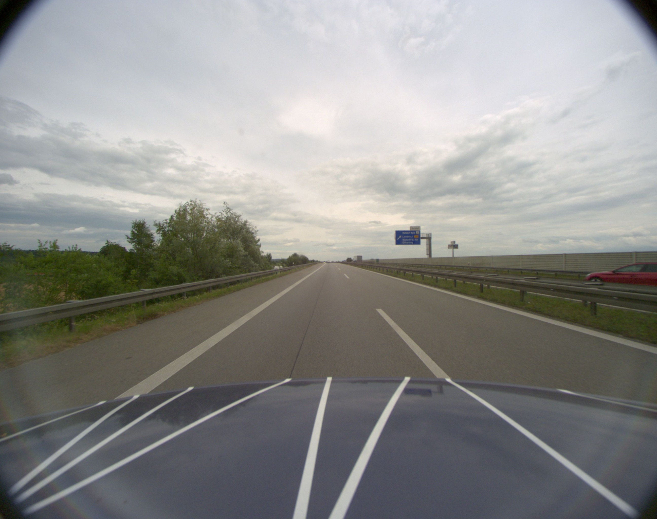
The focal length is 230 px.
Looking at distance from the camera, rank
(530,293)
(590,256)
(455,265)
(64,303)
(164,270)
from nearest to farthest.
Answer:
(530,293) → (64,303) → (164,270) → (590,256) → (455,265)

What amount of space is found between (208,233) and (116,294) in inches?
264

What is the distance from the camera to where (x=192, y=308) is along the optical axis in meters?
8.34

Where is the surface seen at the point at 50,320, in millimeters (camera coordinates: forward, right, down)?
(4563, -5522, 1147)

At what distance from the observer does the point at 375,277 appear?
19.9m

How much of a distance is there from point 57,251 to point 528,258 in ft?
119

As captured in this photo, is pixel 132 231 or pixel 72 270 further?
pixel 132 231

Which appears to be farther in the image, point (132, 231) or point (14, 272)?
point (132, 231)

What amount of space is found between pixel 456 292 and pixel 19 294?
1782 cm

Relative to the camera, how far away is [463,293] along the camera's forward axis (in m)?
9.89

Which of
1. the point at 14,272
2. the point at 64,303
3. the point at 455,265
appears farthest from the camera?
the point at 455,265

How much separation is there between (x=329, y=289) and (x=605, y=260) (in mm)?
22190

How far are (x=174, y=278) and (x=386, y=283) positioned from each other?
12.9 m

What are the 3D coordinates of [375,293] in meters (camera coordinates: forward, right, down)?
(10.83, 2.14, 1.46)

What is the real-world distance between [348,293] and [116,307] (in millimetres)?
8138

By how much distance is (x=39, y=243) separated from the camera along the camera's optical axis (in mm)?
9584

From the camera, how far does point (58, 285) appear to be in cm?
882

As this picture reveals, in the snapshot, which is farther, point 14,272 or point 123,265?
point 123,265

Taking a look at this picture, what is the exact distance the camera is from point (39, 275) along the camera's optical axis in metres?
9.03

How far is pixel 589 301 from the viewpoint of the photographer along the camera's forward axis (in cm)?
507

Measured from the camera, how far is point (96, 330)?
17.8 feet

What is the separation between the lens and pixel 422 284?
13577mm

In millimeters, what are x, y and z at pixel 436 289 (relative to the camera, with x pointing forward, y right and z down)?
(11869, 5484, 1381)
